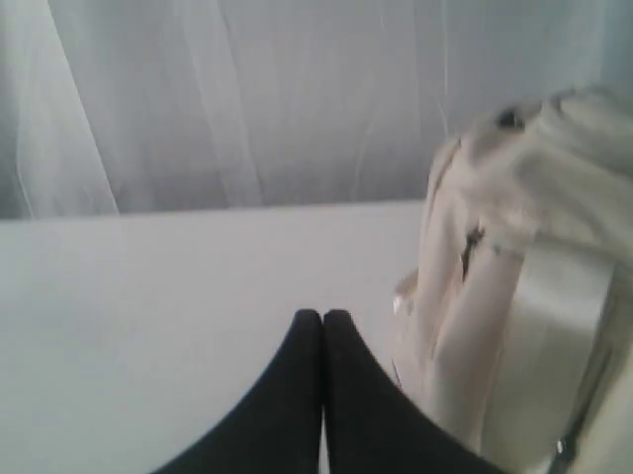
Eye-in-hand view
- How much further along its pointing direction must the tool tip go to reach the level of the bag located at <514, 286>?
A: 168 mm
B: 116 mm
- B
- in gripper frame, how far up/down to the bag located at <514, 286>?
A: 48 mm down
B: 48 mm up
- A
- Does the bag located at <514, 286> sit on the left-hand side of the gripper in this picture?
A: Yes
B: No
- B
